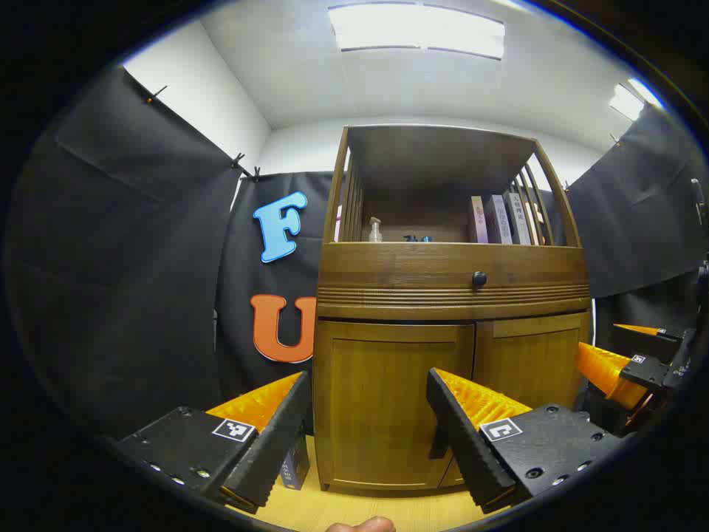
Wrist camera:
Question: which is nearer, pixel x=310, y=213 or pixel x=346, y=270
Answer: Pixel x=346, y=270 is closer.

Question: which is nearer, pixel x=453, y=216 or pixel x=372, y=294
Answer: Pixel x=372, y=294 is closer.

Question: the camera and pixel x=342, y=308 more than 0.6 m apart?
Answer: nope

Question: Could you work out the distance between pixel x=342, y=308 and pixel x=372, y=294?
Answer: It's about 0.051 m.

